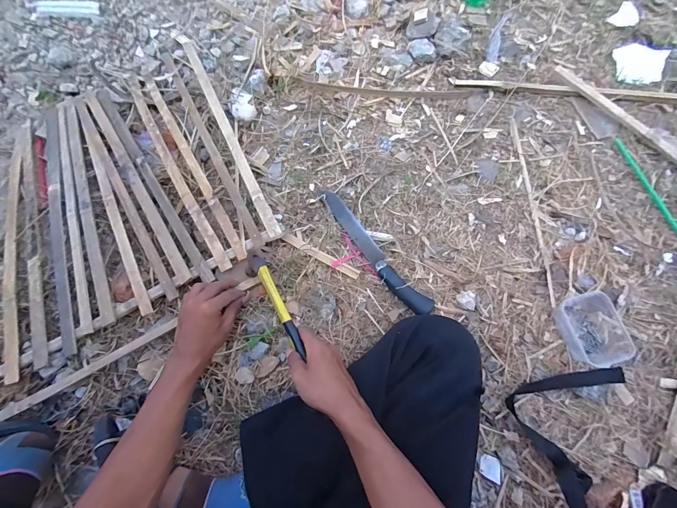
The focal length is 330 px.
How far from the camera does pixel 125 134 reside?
66.5cm

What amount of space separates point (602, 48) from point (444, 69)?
356 millimetres

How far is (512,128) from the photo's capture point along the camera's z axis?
0.680 metres

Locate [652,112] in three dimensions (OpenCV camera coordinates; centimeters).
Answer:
(64.4, -29.2, 68.9)

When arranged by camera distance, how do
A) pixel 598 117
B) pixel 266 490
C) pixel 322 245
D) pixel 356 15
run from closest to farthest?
pixel 266 490, pixel 322 245, pixel 598 117, pixel 356 15

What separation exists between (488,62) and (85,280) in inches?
36.75

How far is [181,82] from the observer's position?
0.690 metres

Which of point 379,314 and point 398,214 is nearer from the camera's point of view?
point 379,314

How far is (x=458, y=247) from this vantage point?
59.8 cm

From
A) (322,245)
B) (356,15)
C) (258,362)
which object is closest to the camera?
(258,362)

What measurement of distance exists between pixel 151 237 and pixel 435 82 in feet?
2.170

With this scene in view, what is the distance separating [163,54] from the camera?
73.6cm

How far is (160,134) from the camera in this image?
2.134ft

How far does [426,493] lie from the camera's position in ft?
1.152

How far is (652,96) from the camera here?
69.8cm

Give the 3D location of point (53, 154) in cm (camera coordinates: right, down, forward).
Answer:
(-55.4, -19.3, 64.4)

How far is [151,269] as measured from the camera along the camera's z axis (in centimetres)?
58.9

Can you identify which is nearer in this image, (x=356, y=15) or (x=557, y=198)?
(x=557, y=198)

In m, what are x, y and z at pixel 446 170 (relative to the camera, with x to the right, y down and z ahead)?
(0.211, -0.164, 0.655)

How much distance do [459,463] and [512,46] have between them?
2.796 ft

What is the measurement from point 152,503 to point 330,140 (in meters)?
0.630

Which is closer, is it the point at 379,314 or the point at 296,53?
the point at 379,314

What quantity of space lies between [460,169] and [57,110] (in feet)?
2.709
